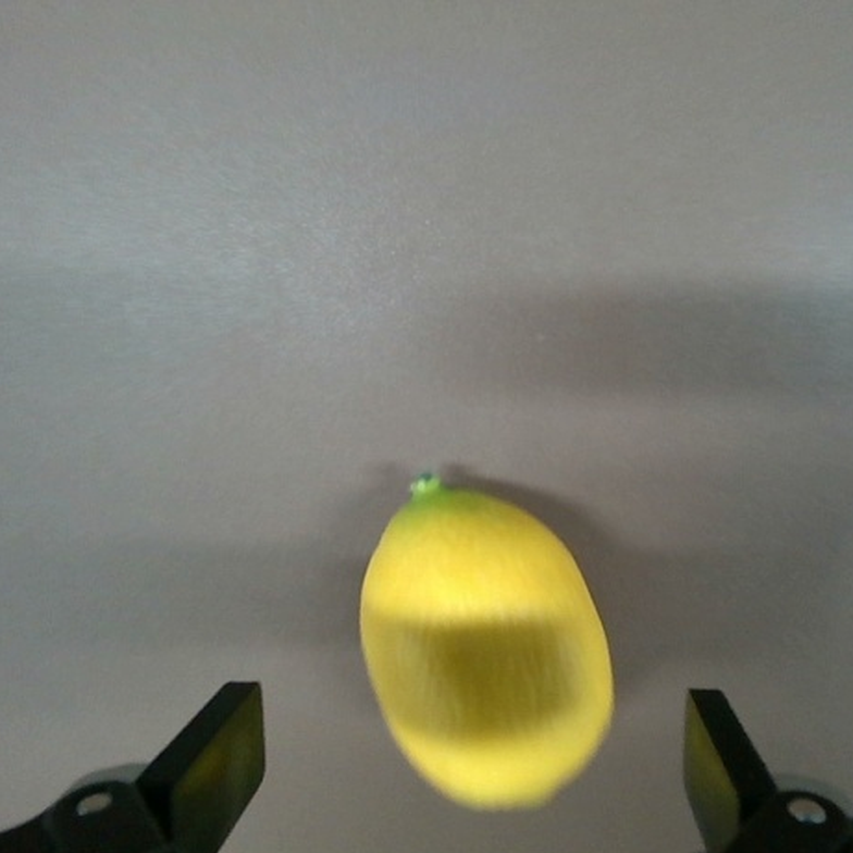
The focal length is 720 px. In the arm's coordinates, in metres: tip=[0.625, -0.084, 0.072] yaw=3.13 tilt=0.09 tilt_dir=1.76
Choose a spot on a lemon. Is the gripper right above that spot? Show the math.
Lemon: pixel (487, 646)
Where the gripper would land: (478, 686)
Offset right in the picture: about 0.002 m
Offset up in the picture: about 0.009 m
Picture right, in the arm's axes = (cos(yaw), sin(yaw)) = (cos(3.13), sin(3.13)) = (-1.000, 0.012)
Picture up, in the arm's axes = (-sin(yaw), cos(yaw)) = (-0.012, -1.000)
Move = offset right * picture right + offset up * picture up = 0.002 * (-1.000, 0.012) + 0.009 * (-0.012, -1.000) = (-0.002, -0.009) m
New position = tip + move = (0.625, -0.084) + (-0.002, -0.009) = (0.623, -0.093) m
Distance to move = sqrt((-0.002)^2 + (-0.009)^2) = 0.009 m
Lined up (within 0.02 m)? 0.009 < 0.02, so yes
